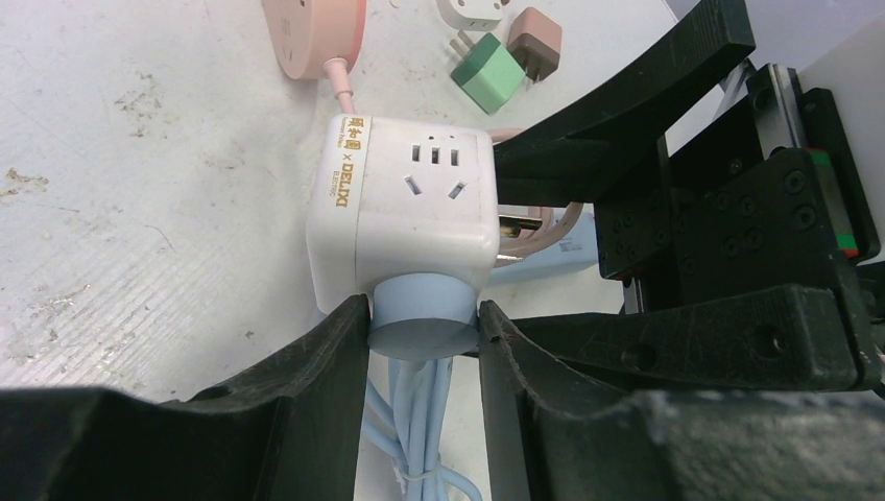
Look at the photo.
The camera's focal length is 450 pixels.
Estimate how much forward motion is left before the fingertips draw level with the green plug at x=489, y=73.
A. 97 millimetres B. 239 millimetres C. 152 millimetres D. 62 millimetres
B. 239 millimetres

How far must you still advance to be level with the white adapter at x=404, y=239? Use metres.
0.005 metres

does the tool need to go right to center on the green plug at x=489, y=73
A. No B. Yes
B. Yes

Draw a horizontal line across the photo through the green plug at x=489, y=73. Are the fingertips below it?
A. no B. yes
B. yes

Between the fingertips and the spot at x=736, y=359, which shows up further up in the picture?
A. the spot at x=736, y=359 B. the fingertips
B. the fingertips

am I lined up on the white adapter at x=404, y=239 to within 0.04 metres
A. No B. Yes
B. Yes

